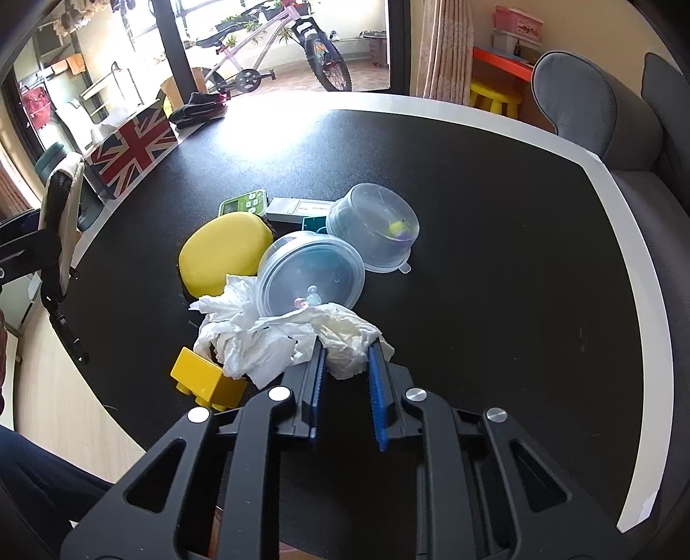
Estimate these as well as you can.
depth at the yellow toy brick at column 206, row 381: 4 inches
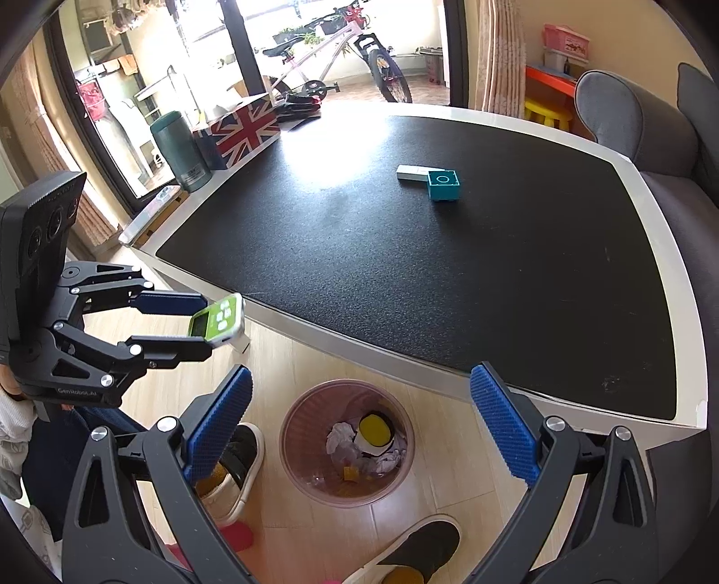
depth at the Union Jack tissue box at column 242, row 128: 17 inches
